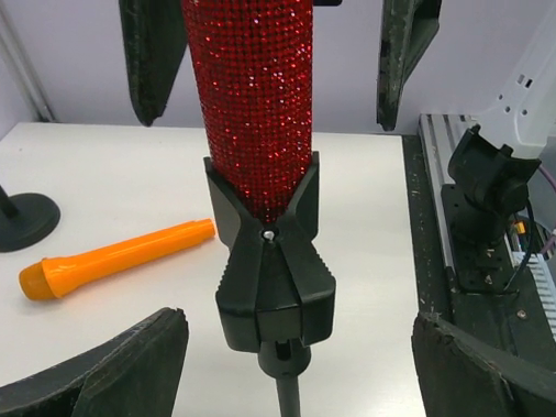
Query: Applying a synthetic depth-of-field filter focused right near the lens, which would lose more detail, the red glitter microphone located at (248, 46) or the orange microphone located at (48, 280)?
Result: the orange microphone
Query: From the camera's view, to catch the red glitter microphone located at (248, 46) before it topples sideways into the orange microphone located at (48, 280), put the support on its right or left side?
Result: left
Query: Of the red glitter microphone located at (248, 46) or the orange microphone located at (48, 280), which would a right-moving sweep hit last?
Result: the red glitter microphone
